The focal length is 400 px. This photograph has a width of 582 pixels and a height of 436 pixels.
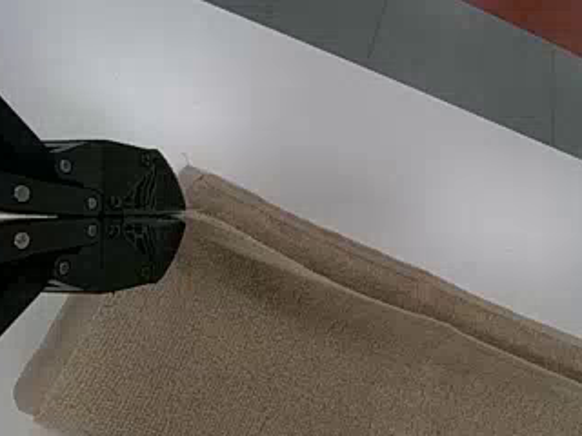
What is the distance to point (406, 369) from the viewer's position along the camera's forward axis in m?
0.262

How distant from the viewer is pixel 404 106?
0.360 meters

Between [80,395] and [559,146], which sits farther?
[559,146]

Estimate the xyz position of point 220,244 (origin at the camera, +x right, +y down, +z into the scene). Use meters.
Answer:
(-0.045, 0.017, 0.258)

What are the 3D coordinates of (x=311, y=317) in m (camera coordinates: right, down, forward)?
(0.014, 0.065, 0.259)

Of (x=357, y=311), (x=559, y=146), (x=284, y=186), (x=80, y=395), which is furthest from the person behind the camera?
(x=559, y=146)

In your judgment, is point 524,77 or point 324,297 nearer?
point 324,297

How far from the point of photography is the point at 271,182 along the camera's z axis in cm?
30.5

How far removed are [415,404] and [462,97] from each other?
1.518 m

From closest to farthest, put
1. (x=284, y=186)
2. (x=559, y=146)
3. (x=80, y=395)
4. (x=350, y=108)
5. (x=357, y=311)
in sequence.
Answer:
(x=80, y=395), (x=357, y=311), (x=284, y=186), (x=350, y=108), (x=559, y=146)

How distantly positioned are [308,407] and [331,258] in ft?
0.330

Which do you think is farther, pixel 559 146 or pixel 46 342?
pixel 559 146

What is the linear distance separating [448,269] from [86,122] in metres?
0.296

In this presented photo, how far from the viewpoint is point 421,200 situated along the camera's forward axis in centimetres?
32.6

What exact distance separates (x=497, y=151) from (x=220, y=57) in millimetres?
268

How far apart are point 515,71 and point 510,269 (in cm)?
168.7

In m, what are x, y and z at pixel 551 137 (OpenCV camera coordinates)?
(1.069, -0.332, 1.532)

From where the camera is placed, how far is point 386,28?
5.160ft

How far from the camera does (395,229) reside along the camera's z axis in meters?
0.311

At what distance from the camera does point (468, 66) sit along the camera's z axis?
158.9 centimetres

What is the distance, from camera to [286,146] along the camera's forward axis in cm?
32.0

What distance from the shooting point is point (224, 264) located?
258 mm

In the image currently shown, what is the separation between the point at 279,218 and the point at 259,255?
43 millimetres
